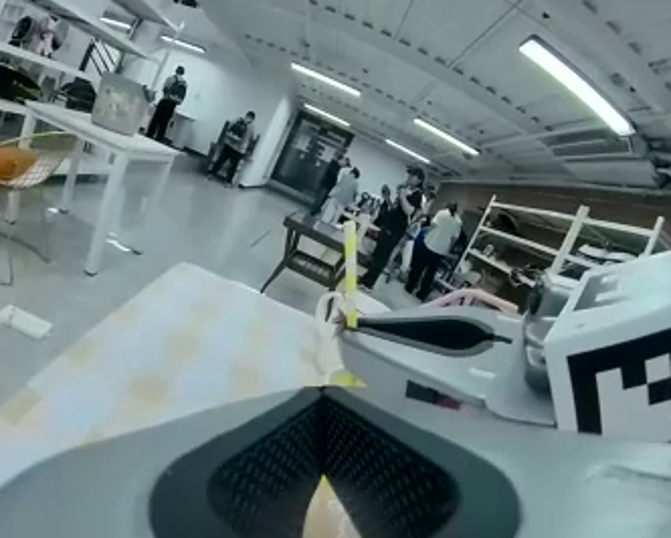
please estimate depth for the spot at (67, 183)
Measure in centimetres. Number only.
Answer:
168.4
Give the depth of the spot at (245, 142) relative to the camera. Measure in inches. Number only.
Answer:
188.3
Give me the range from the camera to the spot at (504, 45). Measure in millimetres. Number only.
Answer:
2266
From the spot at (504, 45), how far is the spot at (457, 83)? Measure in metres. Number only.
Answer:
0.944
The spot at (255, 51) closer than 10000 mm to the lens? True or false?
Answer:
true
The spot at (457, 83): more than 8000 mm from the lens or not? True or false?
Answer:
false
